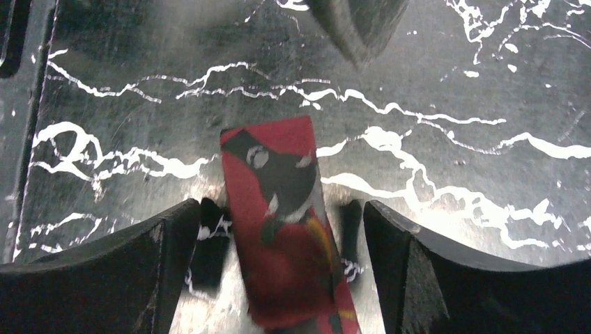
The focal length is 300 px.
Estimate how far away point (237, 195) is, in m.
0.113
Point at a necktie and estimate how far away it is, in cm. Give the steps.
Position in the image: (300, 302)
Edges: (236, 244), (328, 223)
Size in the image = √((328 - 236)² + (244 - 223)²) = 94 px
Real size ≈ 3.5 cm
Depth = focal length · real size / size in the image = 300 · 3.5 / 94 = 11.2 cm
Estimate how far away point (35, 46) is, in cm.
16.3
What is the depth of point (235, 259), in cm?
15.7
